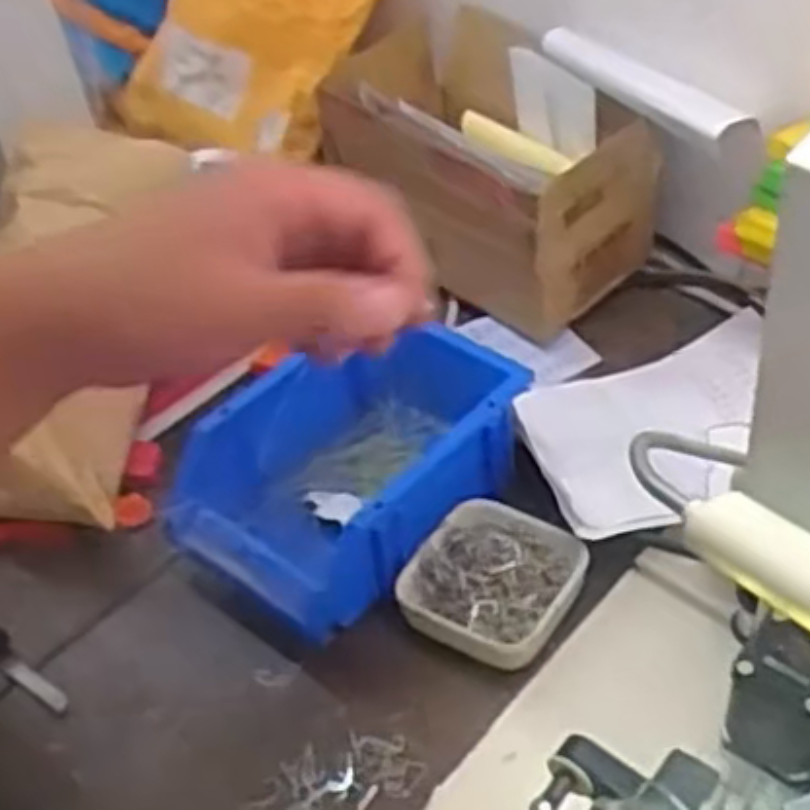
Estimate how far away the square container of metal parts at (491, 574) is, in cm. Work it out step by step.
Edge pixels: (420, 545), (564, 618)
Physical size ≈ 8.5 cm
Apparent size = √((564 - 420)² + (618 - 545)²) = 161 px
Focal length ≈ 1220 px
Distance = focal length × physical size / apparent size = 1220 × 8.5 / 161 = 64.4 cm
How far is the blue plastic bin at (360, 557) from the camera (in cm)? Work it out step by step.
Edge pixels: (218, 576), (471, 339)
Physical size ≈ 19.2 cm
Apparent size = √((471 - 218)² + (576 - 339)²) = 347 px
Distance = focal length × physical size / apparent size = 1220 × 19.2 / 347 = 67.5 cm
